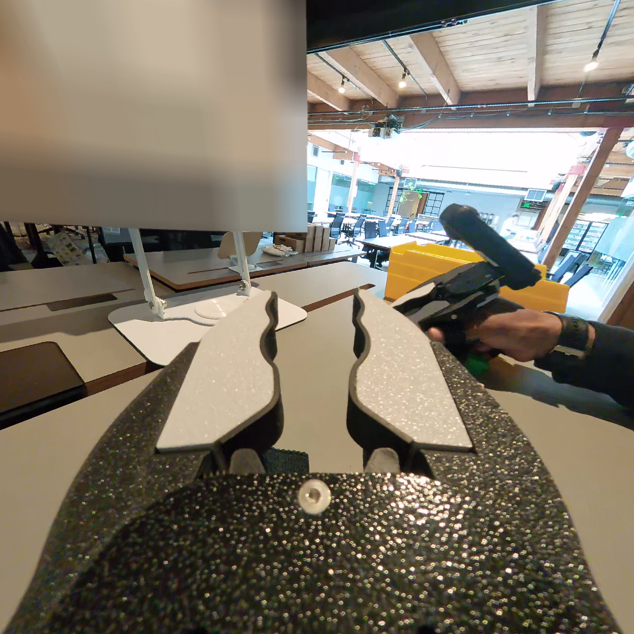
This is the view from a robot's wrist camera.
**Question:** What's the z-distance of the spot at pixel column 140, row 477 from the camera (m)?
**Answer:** 0.06

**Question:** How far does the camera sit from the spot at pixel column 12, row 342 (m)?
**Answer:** 0.27

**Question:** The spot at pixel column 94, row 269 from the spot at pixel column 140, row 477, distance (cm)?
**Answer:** 222

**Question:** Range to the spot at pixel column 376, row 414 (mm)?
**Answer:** 69

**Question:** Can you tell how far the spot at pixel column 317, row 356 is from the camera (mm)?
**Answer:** 317

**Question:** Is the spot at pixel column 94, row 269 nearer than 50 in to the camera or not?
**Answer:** Nope

